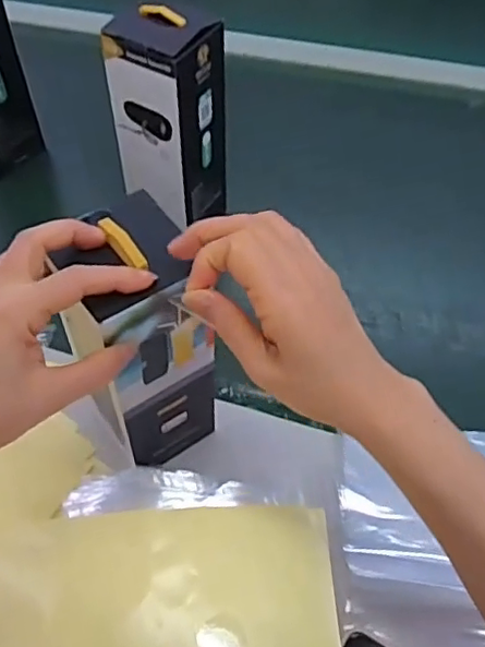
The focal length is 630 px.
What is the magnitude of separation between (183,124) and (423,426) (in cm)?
34.6

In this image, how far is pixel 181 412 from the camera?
17.94 inches

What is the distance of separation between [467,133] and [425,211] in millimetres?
115

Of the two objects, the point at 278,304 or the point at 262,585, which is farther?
the point at 262,585

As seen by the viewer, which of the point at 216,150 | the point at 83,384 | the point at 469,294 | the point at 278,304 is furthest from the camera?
the point at 469,294

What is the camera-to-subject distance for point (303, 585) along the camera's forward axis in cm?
40.8

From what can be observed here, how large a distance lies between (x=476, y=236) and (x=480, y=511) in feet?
2.067

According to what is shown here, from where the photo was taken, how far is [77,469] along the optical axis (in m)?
0.494

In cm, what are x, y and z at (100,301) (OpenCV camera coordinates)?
(-7.5, -1.1, 33.5)

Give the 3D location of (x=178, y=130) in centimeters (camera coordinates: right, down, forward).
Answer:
(-5.6, -16.4, 55.0)

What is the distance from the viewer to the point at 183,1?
104.5 cm

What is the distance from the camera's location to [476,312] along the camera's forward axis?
0.884 meters

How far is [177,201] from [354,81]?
15.34 inches

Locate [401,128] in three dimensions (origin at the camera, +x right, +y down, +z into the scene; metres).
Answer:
(0.214, -0.262, 0.878)

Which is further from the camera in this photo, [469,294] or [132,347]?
[469,294]

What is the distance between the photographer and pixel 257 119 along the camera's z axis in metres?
0.915

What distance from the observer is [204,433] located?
0.498 m

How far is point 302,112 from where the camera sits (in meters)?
0.906

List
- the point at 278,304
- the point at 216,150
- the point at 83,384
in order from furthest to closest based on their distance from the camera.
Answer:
the point at 216,150 > the point at 83,384 > the point at 278,304

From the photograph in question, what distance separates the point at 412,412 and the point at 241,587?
17.7 centimetres

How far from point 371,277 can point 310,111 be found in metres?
0.259

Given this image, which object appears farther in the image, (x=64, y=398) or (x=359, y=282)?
(x=359, y=282)

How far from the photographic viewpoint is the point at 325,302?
0.310m
